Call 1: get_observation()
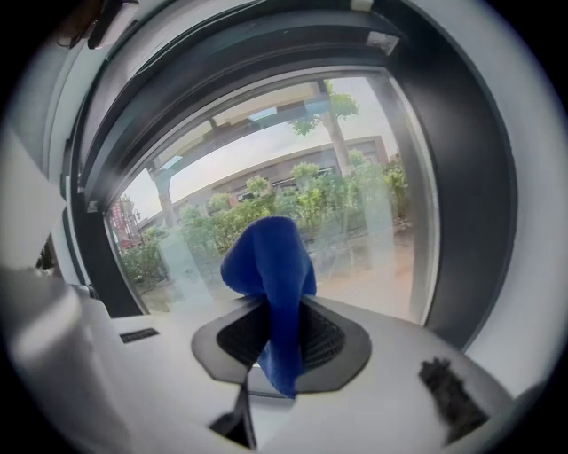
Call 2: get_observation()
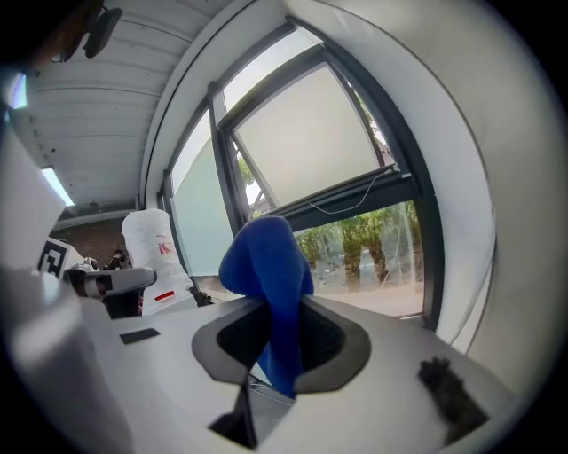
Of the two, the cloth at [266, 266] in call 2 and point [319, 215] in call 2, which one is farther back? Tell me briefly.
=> Point [319, 215] in call 2.
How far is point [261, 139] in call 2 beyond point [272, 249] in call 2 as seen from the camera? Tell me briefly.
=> Around 28.3 inches deeper.
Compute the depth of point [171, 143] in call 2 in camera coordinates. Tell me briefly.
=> The depth is 51.9 inches.
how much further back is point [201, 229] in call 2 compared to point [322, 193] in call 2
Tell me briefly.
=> 30.7 inches.
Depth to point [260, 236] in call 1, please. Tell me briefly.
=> It's roughly 4.0 inches from the lens.
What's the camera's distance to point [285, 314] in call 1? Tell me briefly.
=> Approximately 3.2 inches.
